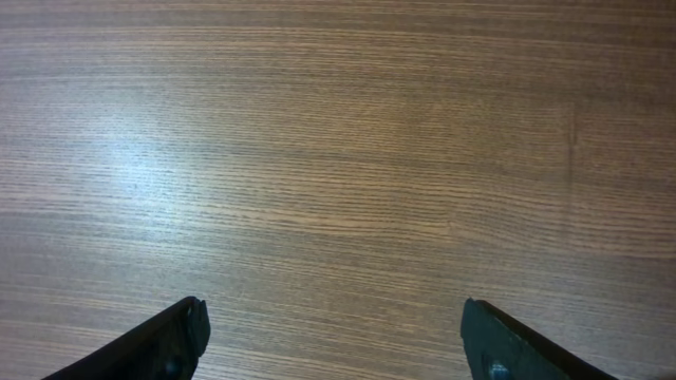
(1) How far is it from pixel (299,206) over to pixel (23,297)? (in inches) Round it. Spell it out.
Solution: eight inches
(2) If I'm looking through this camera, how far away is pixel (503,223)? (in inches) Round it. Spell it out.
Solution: nine inches
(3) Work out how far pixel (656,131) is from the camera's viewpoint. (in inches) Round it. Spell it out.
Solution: nine inches
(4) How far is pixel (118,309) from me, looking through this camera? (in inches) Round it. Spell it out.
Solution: nine inches
